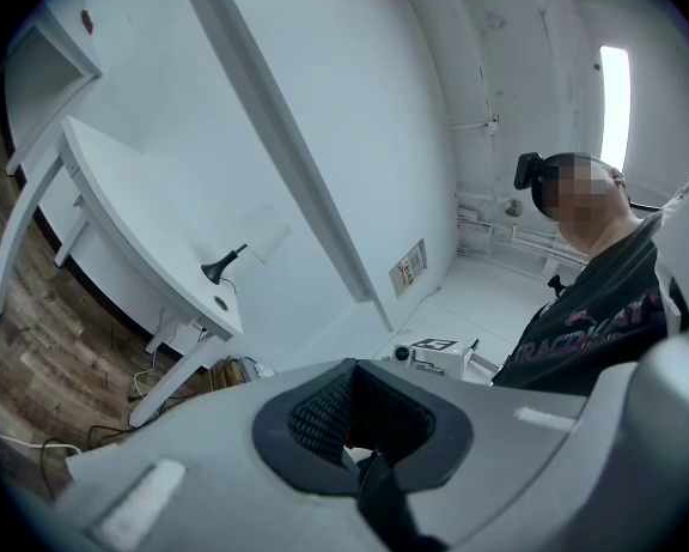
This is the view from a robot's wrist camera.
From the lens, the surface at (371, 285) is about 150.3 cm away.
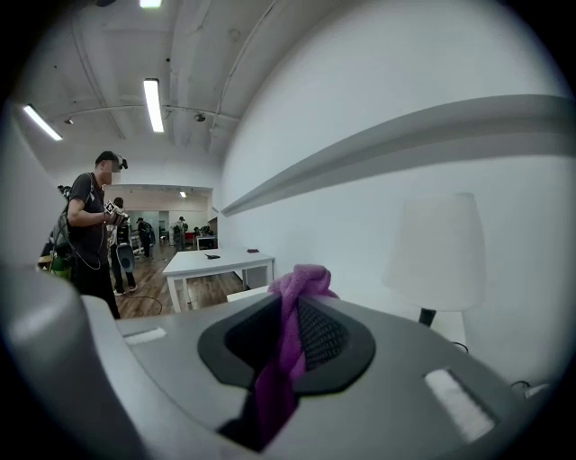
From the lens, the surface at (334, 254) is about 78.2 cm away.
